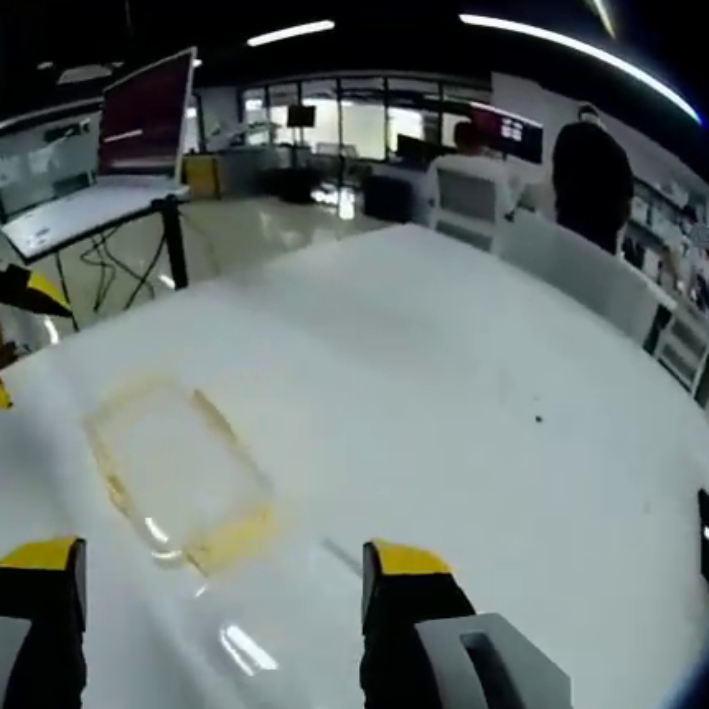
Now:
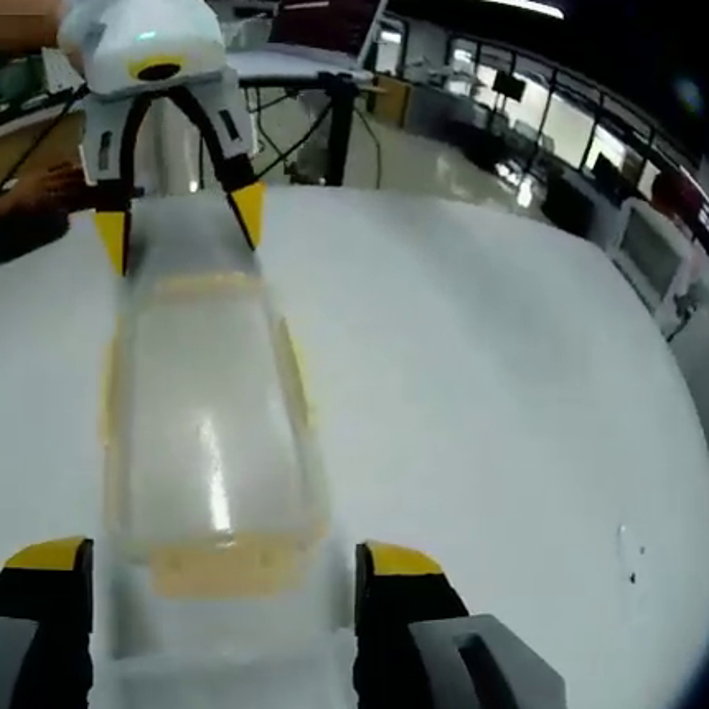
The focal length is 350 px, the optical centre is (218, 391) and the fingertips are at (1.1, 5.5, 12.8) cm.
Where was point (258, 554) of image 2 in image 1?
[252, 516]
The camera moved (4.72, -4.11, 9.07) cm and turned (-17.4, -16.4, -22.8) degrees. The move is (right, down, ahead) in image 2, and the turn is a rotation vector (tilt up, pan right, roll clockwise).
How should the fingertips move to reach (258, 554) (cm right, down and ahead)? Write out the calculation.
Match in image 1: (252, 516)
Lens distortion: small
Corrected for the turn = (252, 516) rotated by (17.4, 16.4, 22.8) degrees = (320, 433)
Disparity in y = 433 - 554 = -121 px
Pixels from centre = 433 - 391 = 42 px
Depth = (focal length * move down - pixels from centre * move ahead) / disparity = (350 * (-4.11) - 42 * 9.07) / (-121) = (-1438.5 - 380.94) / (-121) = -1819.44 / (-121) = 15.0 cm
Right of the camera: about 1.9 cm
Down from the camera: about 7.6 cm
From the fingertips = (right, down, depth) - fingertips = (1.9, 7.6, 15.0) - (1.1, 5.5, 12.8) = (0.8, 2.1, 2.2) cm
Between the fingers? no
